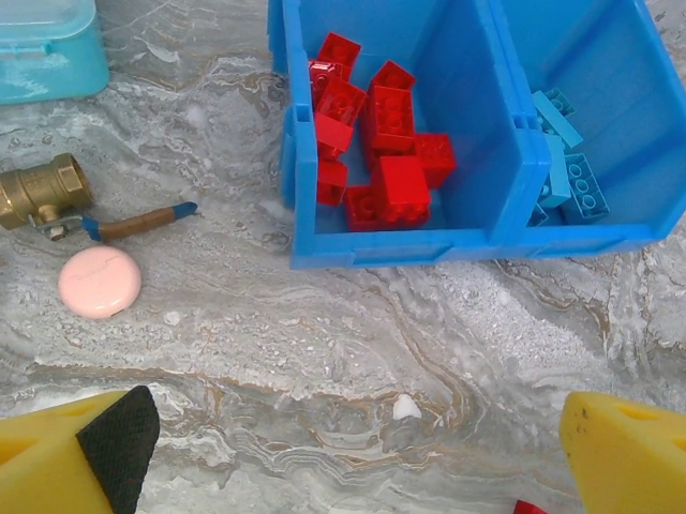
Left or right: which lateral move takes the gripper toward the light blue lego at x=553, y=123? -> right
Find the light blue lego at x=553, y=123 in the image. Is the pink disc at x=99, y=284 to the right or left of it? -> left
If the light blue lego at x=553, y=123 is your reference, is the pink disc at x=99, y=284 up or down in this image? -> down
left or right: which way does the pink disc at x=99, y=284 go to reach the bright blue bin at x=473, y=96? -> right
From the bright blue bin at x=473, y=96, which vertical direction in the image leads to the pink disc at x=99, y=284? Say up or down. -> down
